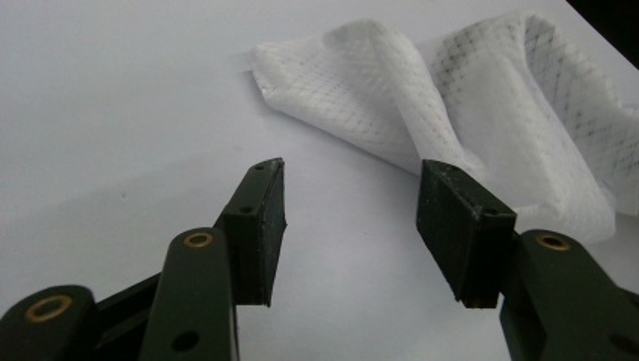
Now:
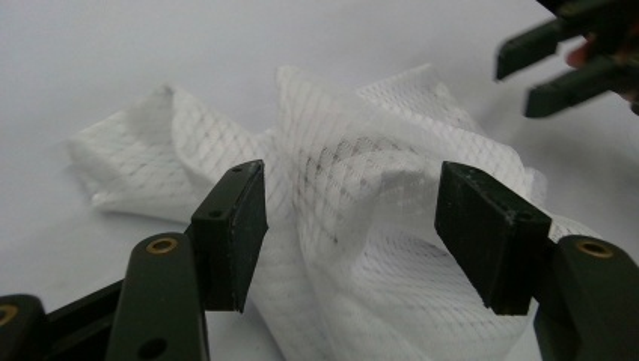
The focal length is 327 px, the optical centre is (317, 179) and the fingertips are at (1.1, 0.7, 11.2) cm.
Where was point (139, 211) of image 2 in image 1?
[293, 114]
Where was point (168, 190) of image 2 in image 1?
[323, 105]
